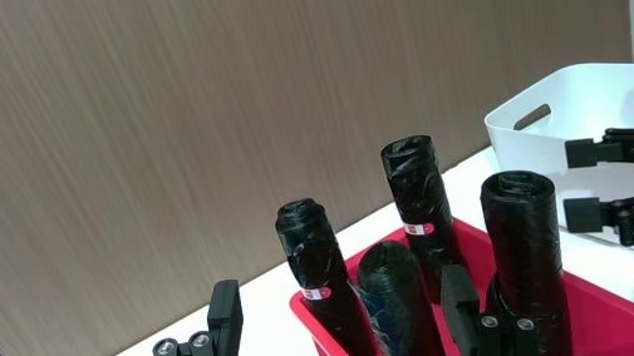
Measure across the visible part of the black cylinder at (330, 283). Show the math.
Actual size ≈ 3.9 cm
Edges: (303, 294), (347, 277)
Size in pixels = √((347 − 303)² + (294 − 277)²) = 47 px
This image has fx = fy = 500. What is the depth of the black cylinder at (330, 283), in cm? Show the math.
Depth = focal length × actual size ÷ size in pixels = 500 × 3.9 ÷ 47 = 41.5 cm
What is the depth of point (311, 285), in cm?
39.3
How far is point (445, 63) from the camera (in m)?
0.681
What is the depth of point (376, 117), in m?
0.646
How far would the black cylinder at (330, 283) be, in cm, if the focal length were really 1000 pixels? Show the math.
Depth = focal length × actual size ÷ size in pixels = 1000 × 3.9 ÷ 47 = 83.0 cm
